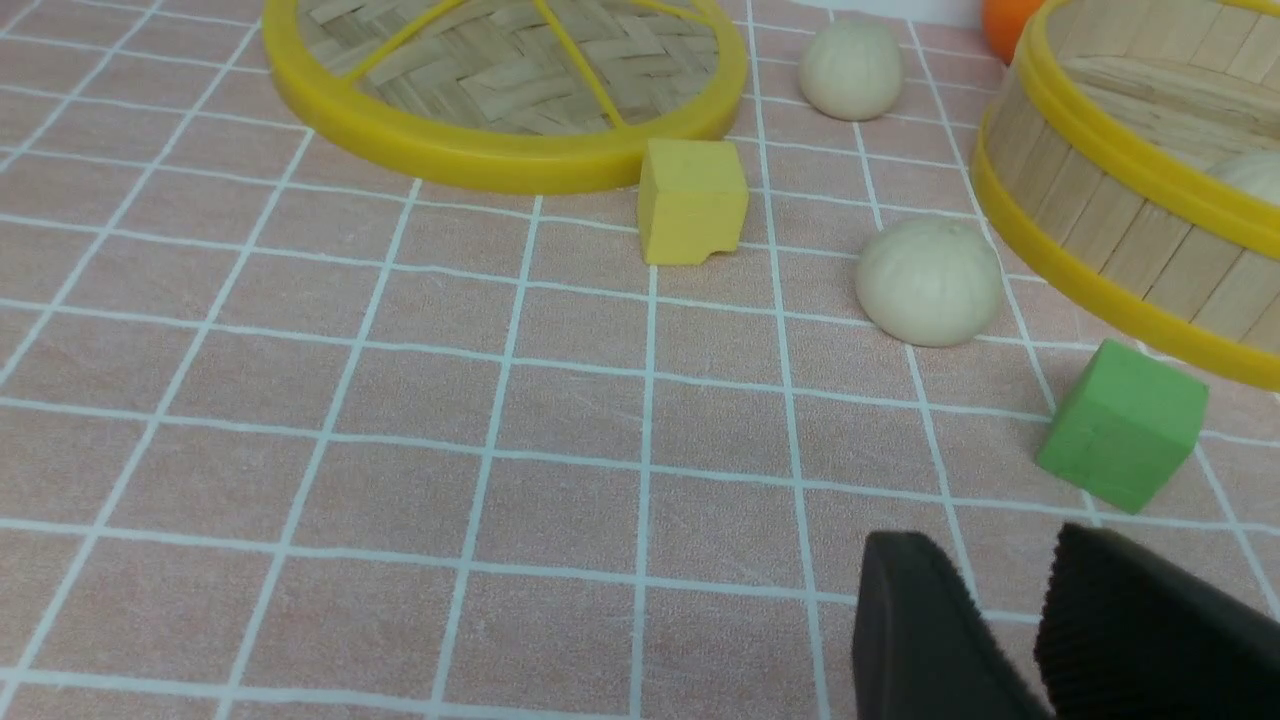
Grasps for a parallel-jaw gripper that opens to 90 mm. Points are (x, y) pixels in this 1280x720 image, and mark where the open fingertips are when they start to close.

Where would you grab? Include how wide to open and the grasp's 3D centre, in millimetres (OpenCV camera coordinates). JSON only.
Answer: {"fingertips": [[1017, 407], [1186, 492]], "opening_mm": 57, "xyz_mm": [151, 26, 301]}

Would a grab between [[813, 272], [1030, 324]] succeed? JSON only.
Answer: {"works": true}

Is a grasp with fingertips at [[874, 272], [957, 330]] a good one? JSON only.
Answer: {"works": false, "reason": "too_narrow"}

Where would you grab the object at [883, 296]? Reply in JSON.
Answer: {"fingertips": [[828, 261], [1017, 340]]}

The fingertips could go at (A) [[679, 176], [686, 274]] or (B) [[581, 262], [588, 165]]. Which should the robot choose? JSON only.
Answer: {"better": "A", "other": "misses"}

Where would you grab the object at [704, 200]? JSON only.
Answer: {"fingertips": [[612, 220], [754, 224]]}

